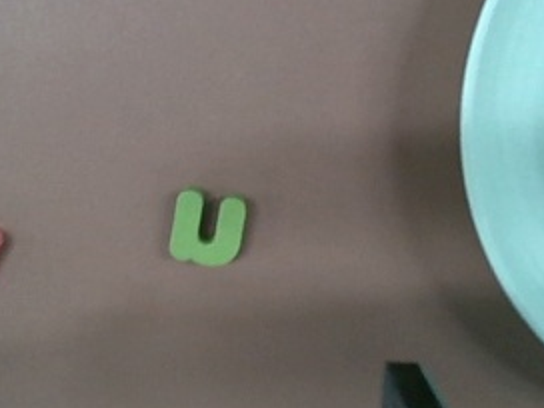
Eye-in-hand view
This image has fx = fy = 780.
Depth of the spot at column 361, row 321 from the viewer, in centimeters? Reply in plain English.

Relative to the camera, the spot at column 361, row 321 sits at a depth of 27.6 centimeters.

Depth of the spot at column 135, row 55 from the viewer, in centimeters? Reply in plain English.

Relative to the camera, the spot at column 135, row 55 sits at a depth of 25.5 centimeters.

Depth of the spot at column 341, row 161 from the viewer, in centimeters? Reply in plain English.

Relative to the camera, the spot at column 341, row 161 sits at a depth of 26.3 centimeters.

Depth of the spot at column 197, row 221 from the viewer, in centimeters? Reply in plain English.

Relative to the camera, the spot at column 197, row 221 sits at a depth of 26.2 centimeters.

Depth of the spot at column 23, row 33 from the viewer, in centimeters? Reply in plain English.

Relative to the camera, the spot at column 23, row 33 sits at a depth of 25.2 centimeters.

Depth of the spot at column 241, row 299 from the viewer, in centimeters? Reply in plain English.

Relative to the camera, the spot at column 241, row 299 sits at a depth of 27.4 centimeters.

